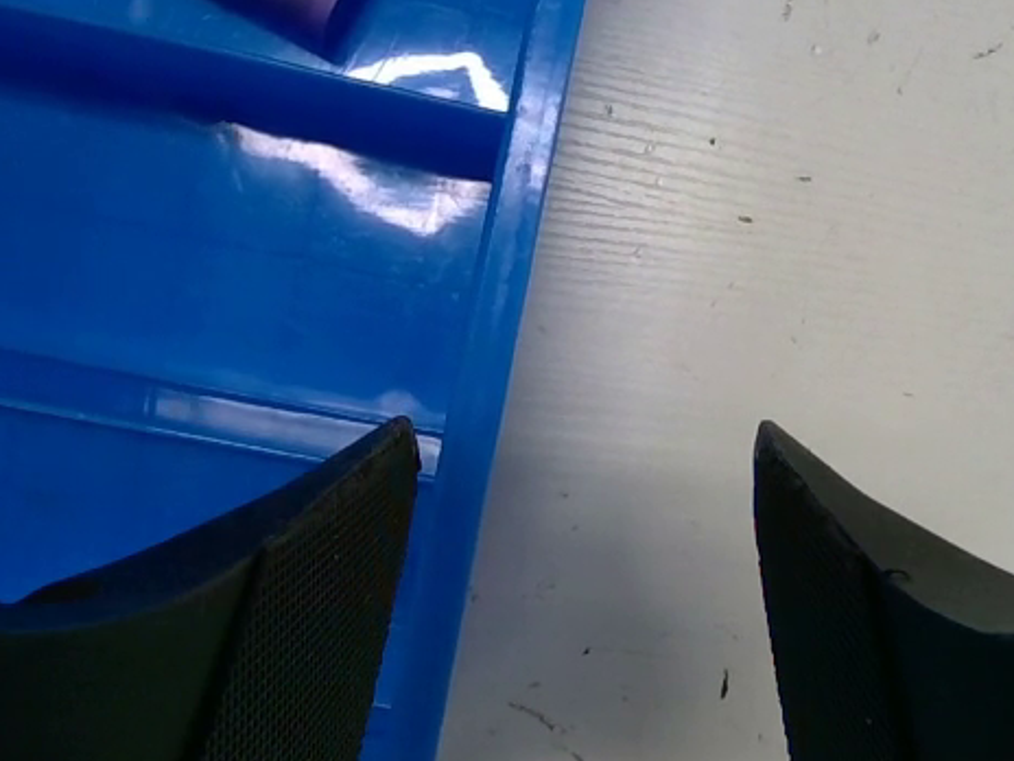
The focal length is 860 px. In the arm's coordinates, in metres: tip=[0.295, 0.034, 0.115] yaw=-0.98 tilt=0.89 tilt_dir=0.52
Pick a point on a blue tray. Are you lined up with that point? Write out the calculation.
Blue tray: pixel (217, 250)
Spot straight below the gripper: (568, 402)
Offset right in the picture ≈ -0.098 m
Offset up in the picture ≈ 0.042 m
Picture right, in the arm's axes = (cos(yaw), sin(yaw)) = (cos(-0.98), sin(-0.98)) = (0.557, -0.830)
Picture up, in the arm's axes = (-sin(yaw), cos(yaw)) = (0.830, 0.557)
Move = offset right * picture right + offset up * picture up = -0.098 * (0.557, -0.830) + 0.042 * (0.830, 0.557) = (-0.020, 0.105) m
New position = tip + move = (0.295, 0.034) + (-0.020, 0.105) = (0.275, 0.139) m
Distance to move = sqrt((-0.020)^2 + 0.105^2) = 0.107 m
Lined up (within 0.02 m)? 0.107 >= 0.02, so no
